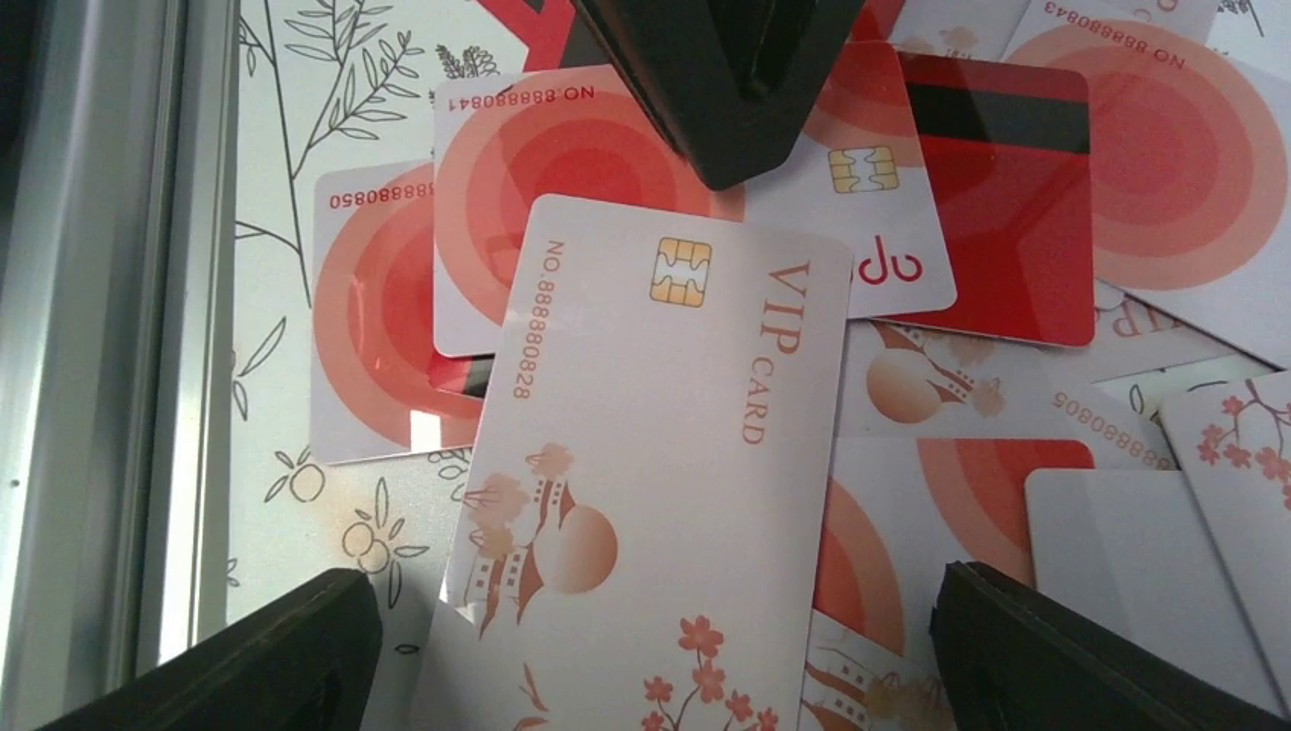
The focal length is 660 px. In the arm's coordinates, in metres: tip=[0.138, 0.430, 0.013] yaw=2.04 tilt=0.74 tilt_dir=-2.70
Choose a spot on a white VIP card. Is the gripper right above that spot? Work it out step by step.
White VIP card: at (629, 577)
Where the gripper would land: (661, 603)
Offset right in the picture ≈ -0.005 m
Offset up in the picture ≈ 0.004 m
Picture right, in the arm's axes = (cos(yaw), sin(yaw)) = (cos(2.04), sin(2.04)) = (-0.452, 0.892)
Picture up, in the arm's axes = (-sin(yaw), cos(yaw)) = (-0.892, -0.452)
Move = offset right * picture right + offset up * picture up = -0.005 * (-0.452, 0.892) + 0.004 * (-0.892, -0.452) = (-0.001, -0.006) m
Goal = tip + move = (0.138, 0.430) + (-0.001, -0.006) = (0.137, 0.424) m
Length of the move = sqrt((-0.001)^2 + (-0.006)^2) = 0.006 m
Lined up (within 0.02 m)? 0.006 < 0.02, so yes
